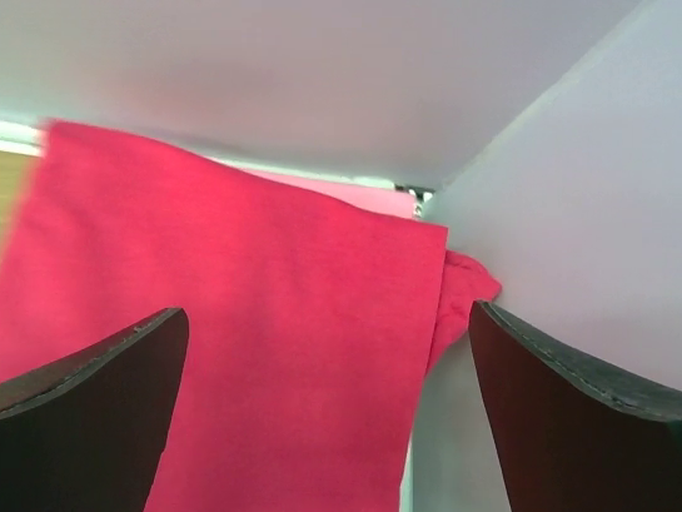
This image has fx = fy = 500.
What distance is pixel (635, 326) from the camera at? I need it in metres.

0.183 meters

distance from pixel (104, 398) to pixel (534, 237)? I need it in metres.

0.213 meters

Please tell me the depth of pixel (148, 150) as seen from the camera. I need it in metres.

0.254 meters

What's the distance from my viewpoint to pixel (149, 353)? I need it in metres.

0.123 meters

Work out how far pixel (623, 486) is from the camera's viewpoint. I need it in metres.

0.069 meters

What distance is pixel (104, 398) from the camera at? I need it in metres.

0.100 meters

